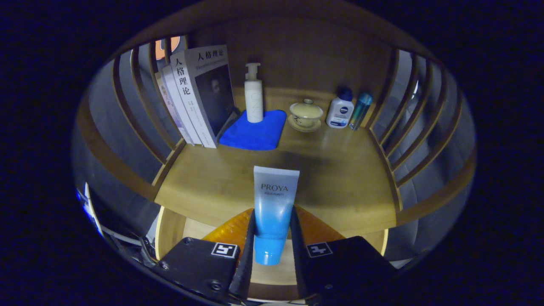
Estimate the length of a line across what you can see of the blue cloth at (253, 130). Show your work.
Real span ≈ 12.6 cm
Opposite edges: (226, 130), (281, 130)
Span in the image = 281 − 226 = 55 px
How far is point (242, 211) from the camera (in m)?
0.188
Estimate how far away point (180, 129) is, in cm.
24.6
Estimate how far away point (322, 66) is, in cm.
23.0
